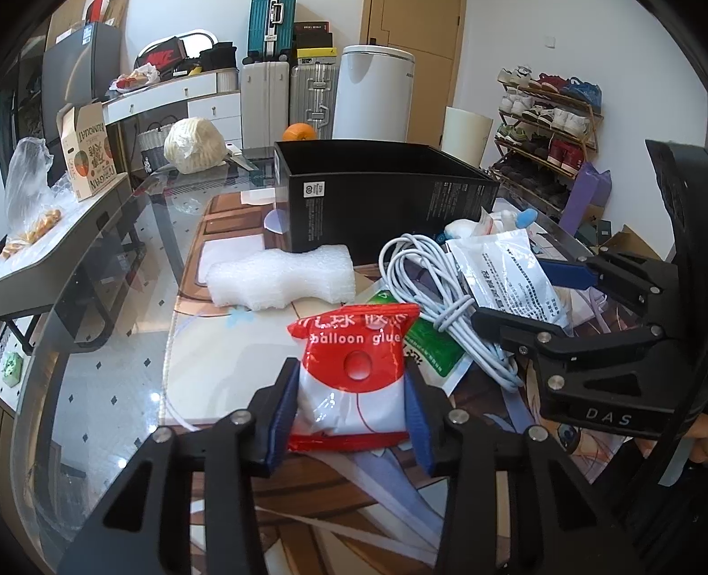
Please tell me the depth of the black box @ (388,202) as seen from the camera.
Depth: 0.182 m.
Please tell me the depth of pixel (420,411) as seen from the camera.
Depth: 0.081 m.
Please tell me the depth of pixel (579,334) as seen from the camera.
Depth: 0.174 m.
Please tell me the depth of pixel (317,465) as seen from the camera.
Depth: 0.100 m.
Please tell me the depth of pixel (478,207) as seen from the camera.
Depth: 0.214 m.
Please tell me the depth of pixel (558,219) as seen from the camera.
Depth: 1.207 m.
